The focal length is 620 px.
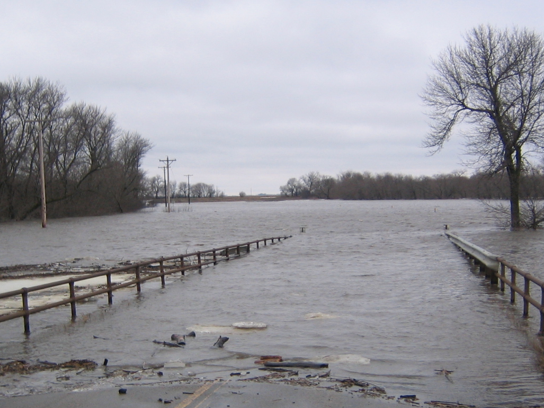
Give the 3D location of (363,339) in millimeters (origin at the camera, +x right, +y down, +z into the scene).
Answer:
(1511, 2259, 10194)

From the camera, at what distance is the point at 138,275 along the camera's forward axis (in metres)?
15.6

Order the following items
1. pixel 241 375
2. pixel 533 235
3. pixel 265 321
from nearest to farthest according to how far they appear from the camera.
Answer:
pixel 241 375
pixel 265 321
pixel 533 235

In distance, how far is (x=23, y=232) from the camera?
5486 cm

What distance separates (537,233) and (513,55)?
12.3 m

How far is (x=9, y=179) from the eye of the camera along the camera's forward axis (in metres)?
77.1

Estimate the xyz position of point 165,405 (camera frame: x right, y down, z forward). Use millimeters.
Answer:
(-1107, 2085, 6283)

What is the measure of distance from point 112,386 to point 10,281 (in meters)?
13.4

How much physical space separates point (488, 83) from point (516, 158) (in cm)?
548

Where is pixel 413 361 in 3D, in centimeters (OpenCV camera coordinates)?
(199, 221, 861)

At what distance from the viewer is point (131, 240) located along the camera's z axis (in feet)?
159

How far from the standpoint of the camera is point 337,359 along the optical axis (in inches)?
344

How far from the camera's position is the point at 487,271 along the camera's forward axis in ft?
56.7

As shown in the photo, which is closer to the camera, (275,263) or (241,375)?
(241,375)

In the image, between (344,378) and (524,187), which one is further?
(524,187)

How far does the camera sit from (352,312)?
13.0 metres

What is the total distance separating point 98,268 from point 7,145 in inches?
2341

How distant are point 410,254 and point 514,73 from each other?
19.9m

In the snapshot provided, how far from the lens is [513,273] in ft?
44.1

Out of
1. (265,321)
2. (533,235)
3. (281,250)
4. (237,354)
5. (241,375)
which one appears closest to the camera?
(241,375)

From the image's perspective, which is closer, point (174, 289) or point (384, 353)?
point (384, 353)

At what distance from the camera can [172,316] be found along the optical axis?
12.6 metres

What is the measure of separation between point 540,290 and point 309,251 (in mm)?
15919
